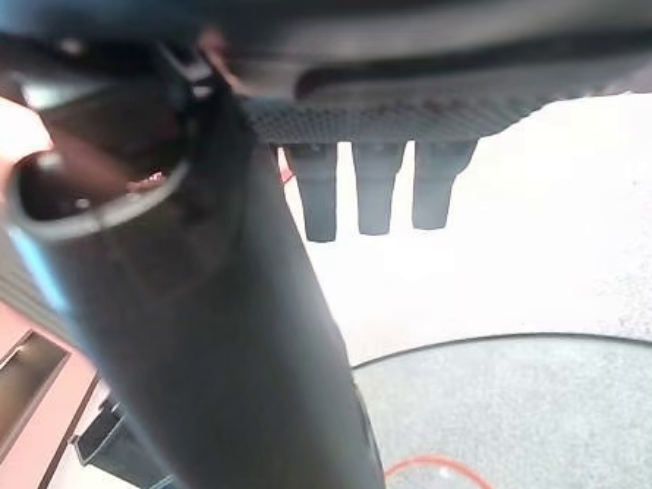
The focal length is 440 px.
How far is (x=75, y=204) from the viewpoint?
54mm

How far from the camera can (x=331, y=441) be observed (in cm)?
6.7

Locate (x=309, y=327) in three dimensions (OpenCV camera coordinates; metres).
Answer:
(-0.002, 0.012, 0.063)

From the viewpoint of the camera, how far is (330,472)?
0.221 ft

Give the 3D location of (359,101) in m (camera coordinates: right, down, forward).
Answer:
(0.004, -0.019, 0.059)

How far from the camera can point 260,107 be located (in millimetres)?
61

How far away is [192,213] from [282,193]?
0.62 inches

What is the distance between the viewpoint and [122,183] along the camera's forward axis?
0.055 m

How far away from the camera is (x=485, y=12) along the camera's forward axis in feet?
0.151

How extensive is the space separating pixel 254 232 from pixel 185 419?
2.7 centimetres

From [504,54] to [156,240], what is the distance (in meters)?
0.045

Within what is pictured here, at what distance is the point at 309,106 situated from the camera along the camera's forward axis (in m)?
0.061

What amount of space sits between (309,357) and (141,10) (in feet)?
0.153

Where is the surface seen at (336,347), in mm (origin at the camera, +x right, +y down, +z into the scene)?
(2, 17, 70)

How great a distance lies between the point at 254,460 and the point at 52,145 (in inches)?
1.93

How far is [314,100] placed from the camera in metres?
0.058

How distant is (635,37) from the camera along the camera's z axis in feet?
0.160

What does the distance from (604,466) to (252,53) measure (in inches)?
23.06
